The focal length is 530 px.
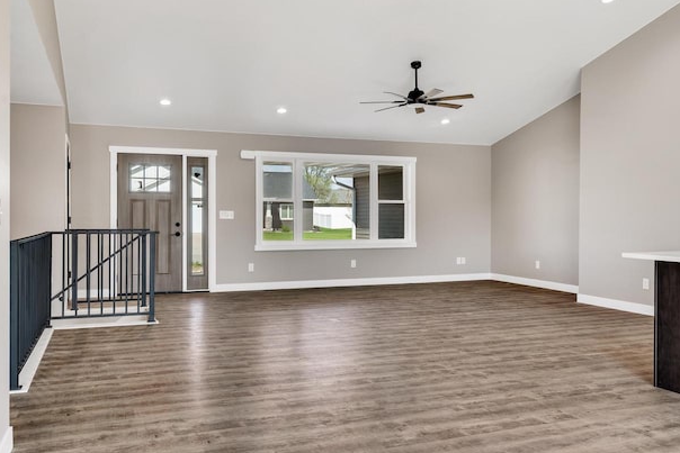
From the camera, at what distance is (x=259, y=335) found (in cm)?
504

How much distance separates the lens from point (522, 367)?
3922 millimetres

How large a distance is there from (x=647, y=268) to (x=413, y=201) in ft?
12.9

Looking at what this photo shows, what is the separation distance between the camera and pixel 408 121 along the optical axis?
26.9 ft

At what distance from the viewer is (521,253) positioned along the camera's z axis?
28.9 feet

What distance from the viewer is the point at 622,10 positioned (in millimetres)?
5632

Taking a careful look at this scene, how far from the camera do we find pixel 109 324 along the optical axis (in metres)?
5.48

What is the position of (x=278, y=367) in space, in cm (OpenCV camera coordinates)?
(-46, 105, 394)

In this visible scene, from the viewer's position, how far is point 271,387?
11.3 feet

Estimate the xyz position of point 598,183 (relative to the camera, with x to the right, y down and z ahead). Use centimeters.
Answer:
(324, -54, 661)

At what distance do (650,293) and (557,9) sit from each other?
3327mm

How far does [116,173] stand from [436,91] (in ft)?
15.6

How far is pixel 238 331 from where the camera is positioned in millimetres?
5253

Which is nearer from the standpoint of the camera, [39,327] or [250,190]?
[39,327]

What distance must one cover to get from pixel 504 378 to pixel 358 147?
19.0 feet

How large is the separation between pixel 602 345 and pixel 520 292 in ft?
10.8

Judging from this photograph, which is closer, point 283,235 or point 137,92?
point 137,92

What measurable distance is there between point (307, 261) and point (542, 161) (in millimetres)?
4034

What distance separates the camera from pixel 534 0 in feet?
17.3

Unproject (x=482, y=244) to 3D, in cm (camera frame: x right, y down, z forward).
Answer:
(258, 33, 956)

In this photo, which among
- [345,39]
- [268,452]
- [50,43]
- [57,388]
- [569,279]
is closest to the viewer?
[268,452]

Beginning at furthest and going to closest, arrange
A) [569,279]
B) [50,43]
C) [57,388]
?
[569,279], [50,43], [57,388]

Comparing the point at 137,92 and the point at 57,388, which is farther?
the point at 137,92
